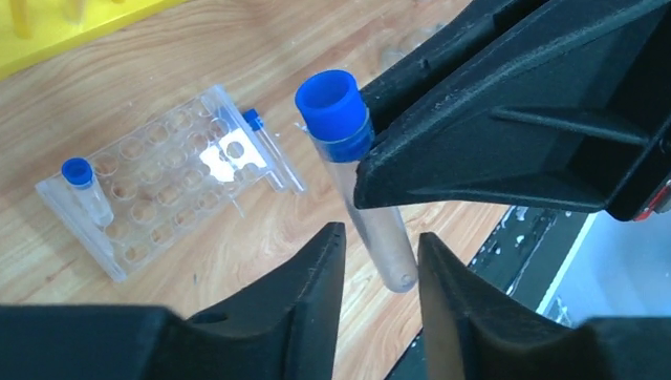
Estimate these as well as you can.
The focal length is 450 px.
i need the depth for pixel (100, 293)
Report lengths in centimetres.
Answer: 32.0 cm, roughly.
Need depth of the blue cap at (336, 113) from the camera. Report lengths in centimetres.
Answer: Around 8.9 cm.
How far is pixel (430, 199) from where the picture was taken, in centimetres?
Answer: The camera is 11.1 cm from pixel (430, 199).
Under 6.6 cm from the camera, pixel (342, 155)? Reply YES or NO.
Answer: NO.
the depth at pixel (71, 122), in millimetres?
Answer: Its depth is about 323 mm.
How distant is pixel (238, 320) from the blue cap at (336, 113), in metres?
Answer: It's about 0.042 m.
